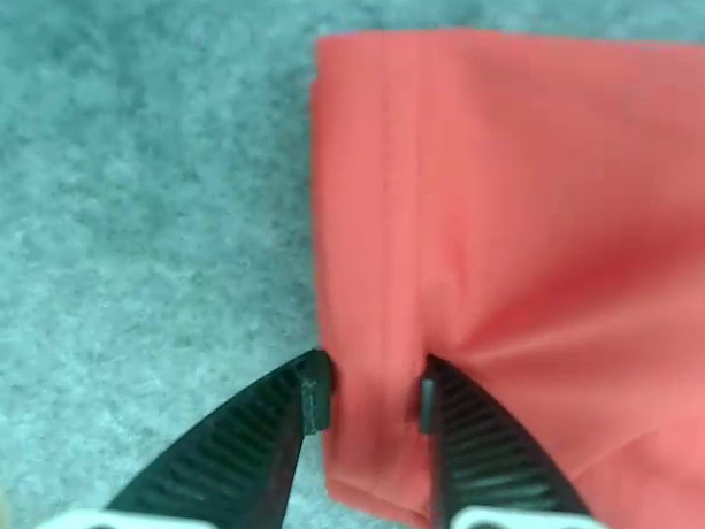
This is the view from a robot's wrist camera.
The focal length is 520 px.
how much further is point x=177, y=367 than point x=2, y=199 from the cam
0.020 m, approximately.
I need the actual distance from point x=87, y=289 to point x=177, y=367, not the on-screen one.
About 0.027 m, straight-line.
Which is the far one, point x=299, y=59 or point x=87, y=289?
That would be point x=87, y=289.
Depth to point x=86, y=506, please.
It's 0.161 m away.
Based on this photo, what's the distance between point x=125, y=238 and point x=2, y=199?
Around 0.025 m.
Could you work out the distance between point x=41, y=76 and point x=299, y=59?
Straight line: 0.046 m.
